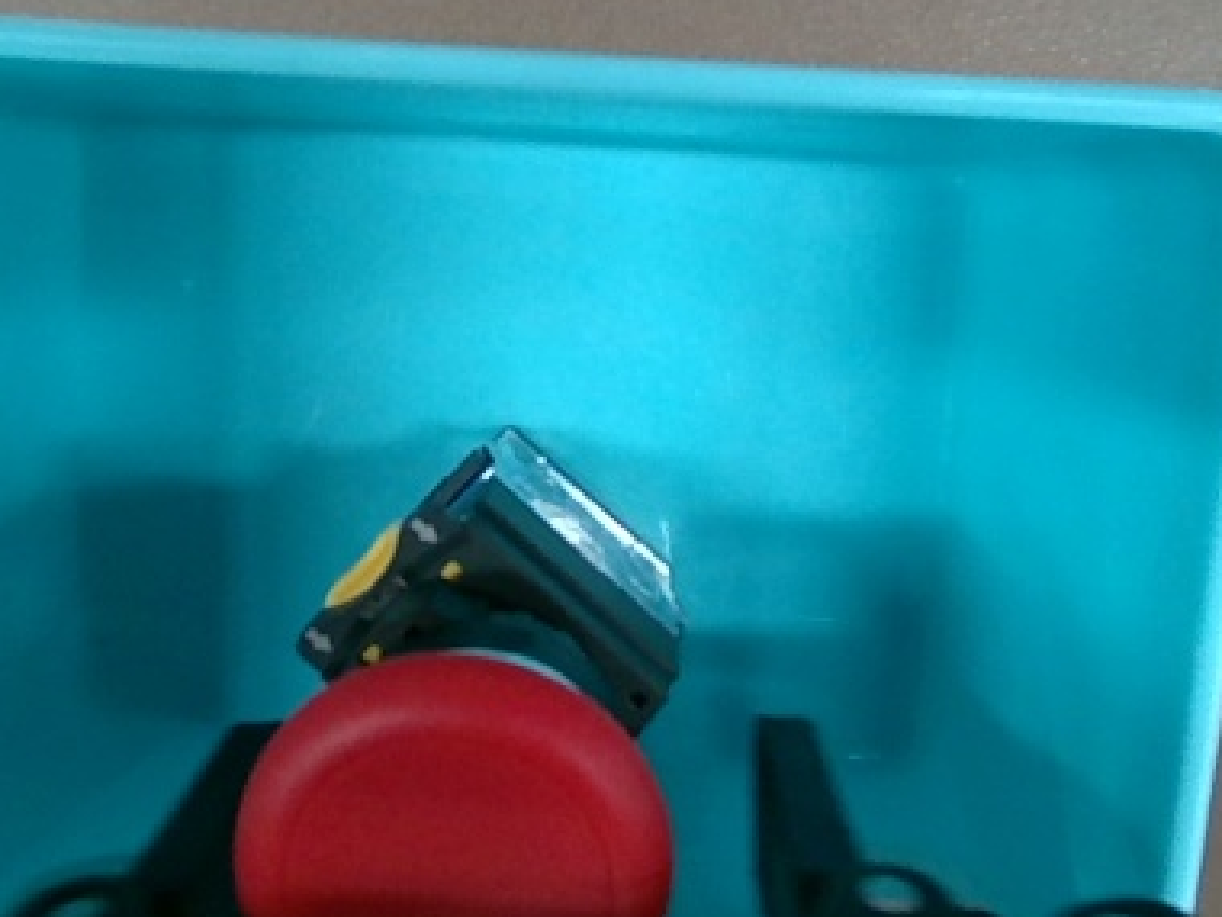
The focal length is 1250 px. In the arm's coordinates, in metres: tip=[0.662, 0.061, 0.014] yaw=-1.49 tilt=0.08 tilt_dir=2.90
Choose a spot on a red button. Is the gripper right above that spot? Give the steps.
Red button: at (451, 834)
Where the gripper would land: (536, 700)
Offset right in the image ≈ -0.001 m
Offset up in the image ≈ 0.027 m (as if seen from straight overhead; perspective puts the point's pixel below the landing spot)
Image right, in the arm's axes = (cos(yaw), sin(yaw)) = (cos(-1.49), sin(-1.49)) = (0.081, -0.997)
Image up, in the arm's axes = (-sin(yaw), cos(yaw)) = (0.997, 0.081)
Move = offset right × image right + offset up × image up = -0.001 × (0.081, -0.997) + 0.027 × (0.997, 0.081) = (0.027, 0.003) m
Goal = tip + move = (0.662, 0.061) + (0.027, 0.003) = (0.689, 0.064) m
Distance to move = √(0.027² + 0.003²) = 0.027 m
Lined up (within 0.02 m)? 0.027 ≥ 0.02, so no
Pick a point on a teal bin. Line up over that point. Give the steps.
Teal bin: at (59, 336)
Where the gripper would land: (536, 700)
Offset right in the image ≈ -0.066 m
Offset up in the image ≈ 0.057 m
Image right, in the arm's axes = (cos(yaw), sin(yaw)) = (cos(-1.49), sin(-1.49)) = (0.081, -0.997)
Image up, in the arm's axes = (-sin(yaw), cos(yaw)) = (0.997, 0.081)
Move = offset right × image right + offset up × image up = -0.066 × (0.081, -0.997) + 0.057 × (0.997, 0.081) = (0.051, 0.070) m
Goal = tip + move = (0.662, 0.061) + (0.051, 0.070) = (0.713, 0.131) m
Distance to move = √(0.051² + 0.070²) = 0.087 m
Lined up to begin with (within 0.02 m)? 0.087 ≥ 0.02, so no
